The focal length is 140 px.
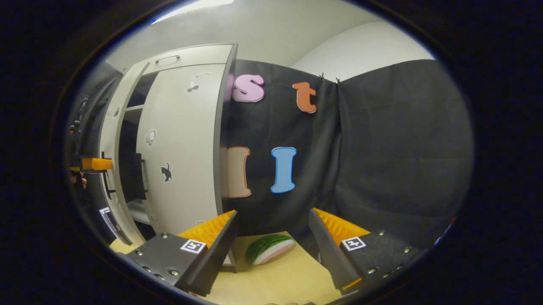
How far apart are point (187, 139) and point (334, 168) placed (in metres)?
0.815

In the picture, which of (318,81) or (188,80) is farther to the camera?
(318,81)

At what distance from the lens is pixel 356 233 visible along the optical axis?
3.14 inches

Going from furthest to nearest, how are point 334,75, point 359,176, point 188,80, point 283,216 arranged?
point 334,75 > point 283,216 > point 359,176 > point 188,80

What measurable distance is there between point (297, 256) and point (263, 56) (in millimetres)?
2591

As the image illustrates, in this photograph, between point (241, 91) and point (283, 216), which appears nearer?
point (241, 91)

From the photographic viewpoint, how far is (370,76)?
0.558 metres

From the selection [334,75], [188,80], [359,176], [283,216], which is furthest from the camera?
[334,75]

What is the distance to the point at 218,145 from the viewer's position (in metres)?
0.313

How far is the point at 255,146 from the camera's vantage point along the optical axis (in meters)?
0.708

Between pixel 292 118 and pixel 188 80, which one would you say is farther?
pixel 292 118

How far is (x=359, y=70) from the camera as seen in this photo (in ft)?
2.376

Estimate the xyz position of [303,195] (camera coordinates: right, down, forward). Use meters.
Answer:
(0.196, 0.286, 0.796)

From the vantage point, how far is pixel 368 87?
1.947ft

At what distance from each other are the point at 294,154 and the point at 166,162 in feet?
2.103

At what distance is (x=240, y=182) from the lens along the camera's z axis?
70.0cm

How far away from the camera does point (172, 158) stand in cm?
27.3

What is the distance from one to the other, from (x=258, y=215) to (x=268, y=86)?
887mm

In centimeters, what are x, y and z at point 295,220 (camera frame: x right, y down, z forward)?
(15.7, 49.9, 80.6)

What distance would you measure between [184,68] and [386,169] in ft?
3.237

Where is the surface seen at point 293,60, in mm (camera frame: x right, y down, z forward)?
(359, -1785, 1705)

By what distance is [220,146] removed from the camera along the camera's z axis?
344mm

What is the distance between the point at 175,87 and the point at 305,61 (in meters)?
1.923
